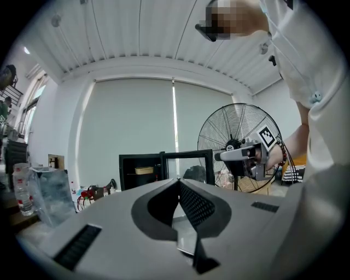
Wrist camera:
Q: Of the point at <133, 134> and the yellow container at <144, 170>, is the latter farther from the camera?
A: no
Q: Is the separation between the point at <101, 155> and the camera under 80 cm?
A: no
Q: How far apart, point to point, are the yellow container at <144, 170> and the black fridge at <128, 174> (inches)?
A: About 5.7 in, straight-line.
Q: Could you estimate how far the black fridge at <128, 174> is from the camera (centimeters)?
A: About 62.6 cm.
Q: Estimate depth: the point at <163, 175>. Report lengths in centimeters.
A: It's roughly 59.4 cm from the lens.
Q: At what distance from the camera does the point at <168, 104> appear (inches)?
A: Its depth is about 55.5 in.
